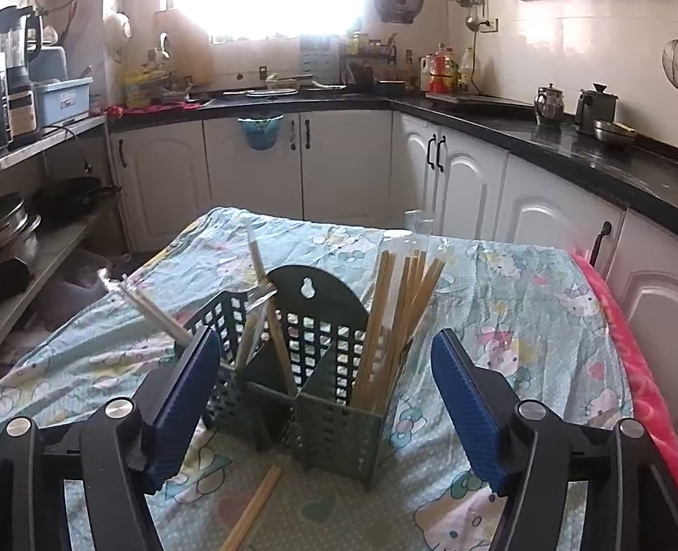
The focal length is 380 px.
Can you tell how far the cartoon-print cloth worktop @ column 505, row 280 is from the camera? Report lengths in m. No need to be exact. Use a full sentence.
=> The camera is separated from the cartoon-print cloth worktop @ column 505, row 280 by 0.55 m.
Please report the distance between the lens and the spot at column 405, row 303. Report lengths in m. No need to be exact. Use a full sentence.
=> The spot at column 405, row 303 lies at roughly 0.26 m from the camera.
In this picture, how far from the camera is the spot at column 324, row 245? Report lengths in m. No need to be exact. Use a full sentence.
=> From the look of it, the spot at column 324, row 245 is 0.66 m from the camera.
